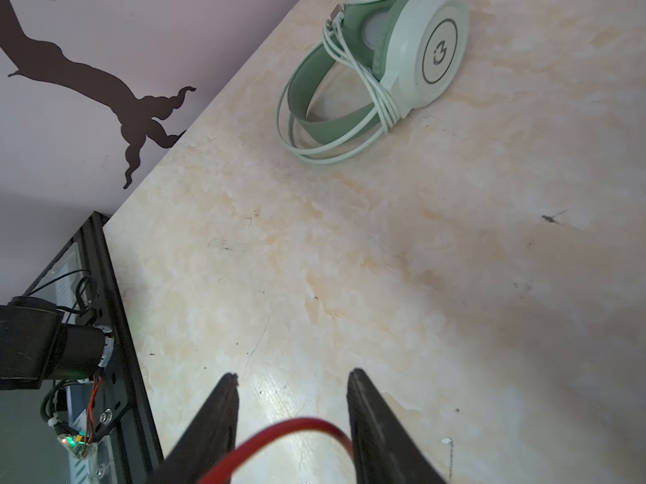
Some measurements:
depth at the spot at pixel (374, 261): 0.28 m
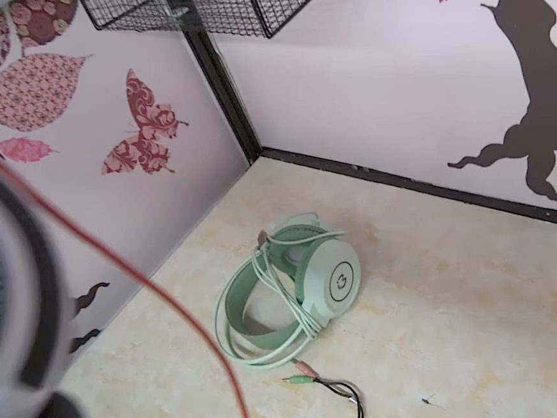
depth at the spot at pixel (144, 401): 0.63 m
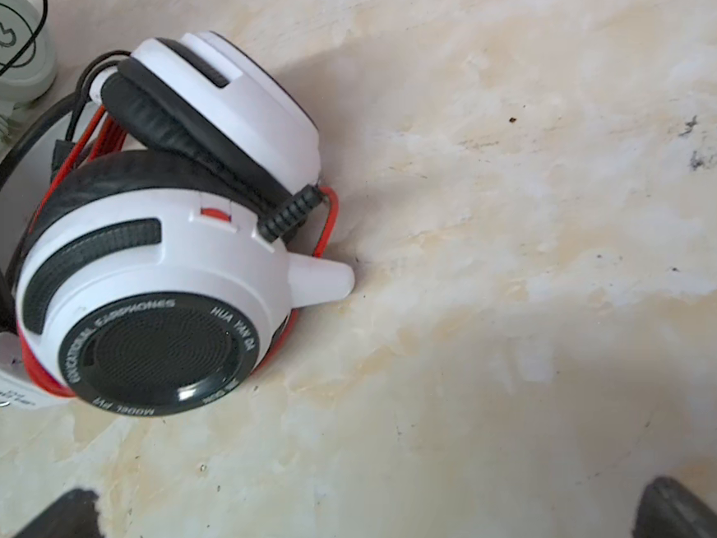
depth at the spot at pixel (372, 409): 0.22 m
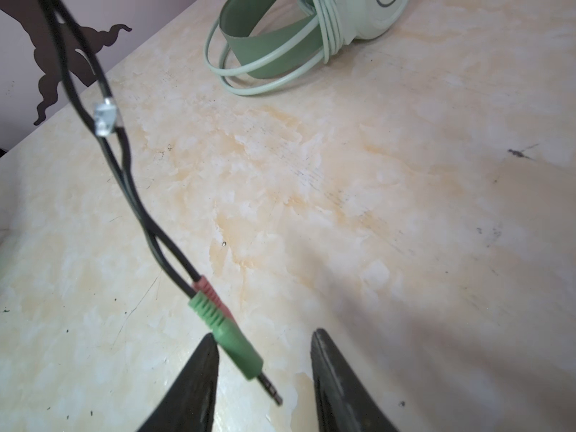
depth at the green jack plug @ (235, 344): 0.09 m
